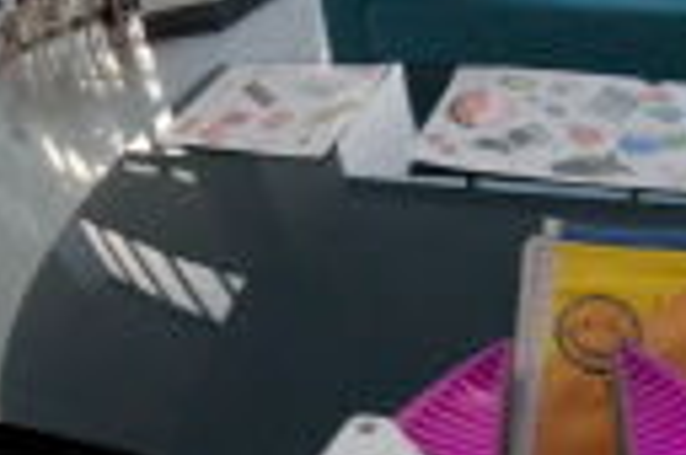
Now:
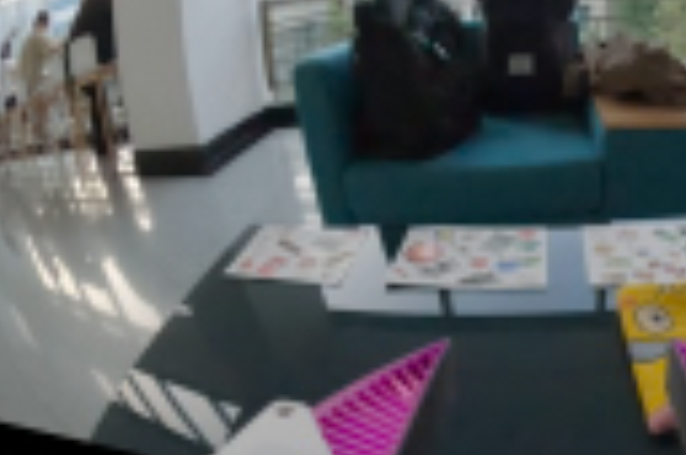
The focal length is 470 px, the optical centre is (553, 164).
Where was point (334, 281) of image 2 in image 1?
[323, 147]
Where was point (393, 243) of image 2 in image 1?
[429, 93]
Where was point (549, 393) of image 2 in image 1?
out of view
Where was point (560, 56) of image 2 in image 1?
out of view
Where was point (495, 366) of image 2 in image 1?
hidden
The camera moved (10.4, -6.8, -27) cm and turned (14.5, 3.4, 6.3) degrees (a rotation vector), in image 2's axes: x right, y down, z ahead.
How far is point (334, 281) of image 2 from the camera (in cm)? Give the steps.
Same point in image 1: (323, 147)
Lens distortion: too large to triangulate
Depth ≈ 56.1 cm
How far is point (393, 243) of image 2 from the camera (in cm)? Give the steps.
Same point in image 1: (429, 93)
Lens distortion: too large to triangulate
Depth ≈ 65.8 cm
